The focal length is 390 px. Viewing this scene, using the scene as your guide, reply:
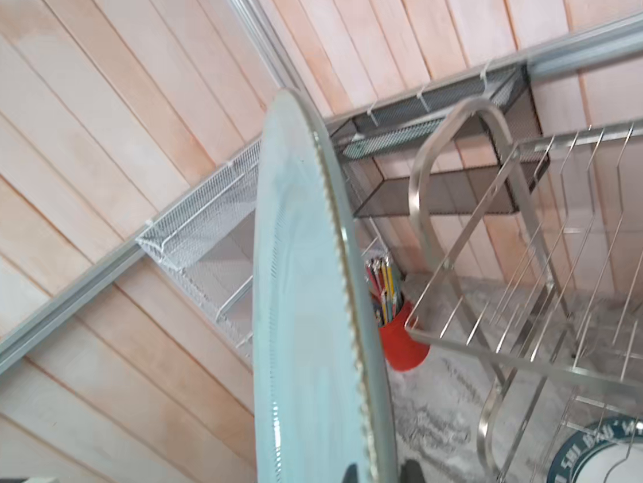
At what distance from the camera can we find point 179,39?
697mm

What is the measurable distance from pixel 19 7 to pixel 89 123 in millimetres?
147

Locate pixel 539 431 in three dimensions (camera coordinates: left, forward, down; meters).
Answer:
(-0.298, 0.474, 0.244)

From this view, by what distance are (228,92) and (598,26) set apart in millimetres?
581

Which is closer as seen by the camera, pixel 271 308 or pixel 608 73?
pixel 271 308

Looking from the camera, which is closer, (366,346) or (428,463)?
(366,346)

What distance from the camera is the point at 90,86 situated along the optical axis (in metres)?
0.63

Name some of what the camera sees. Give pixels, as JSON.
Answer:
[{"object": "steel dish rack", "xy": [480, 117]}]

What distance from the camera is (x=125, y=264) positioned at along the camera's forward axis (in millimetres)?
625

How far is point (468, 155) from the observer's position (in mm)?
629

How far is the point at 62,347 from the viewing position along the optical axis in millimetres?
614

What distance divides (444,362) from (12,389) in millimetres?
641

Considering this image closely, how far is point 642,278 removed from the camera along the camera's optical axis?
0.53 meters

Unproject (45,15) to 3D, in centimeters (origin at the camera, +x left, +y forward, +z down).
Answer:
(36.9, 60.7, -28.7)

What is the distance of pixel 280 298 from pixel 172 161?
0.57 metres

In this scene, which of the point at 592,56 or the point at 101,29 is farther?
the point at 101,29

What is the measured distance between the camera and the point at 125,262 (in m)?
0.62

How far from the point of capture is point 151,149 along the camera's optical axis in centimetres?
67.6
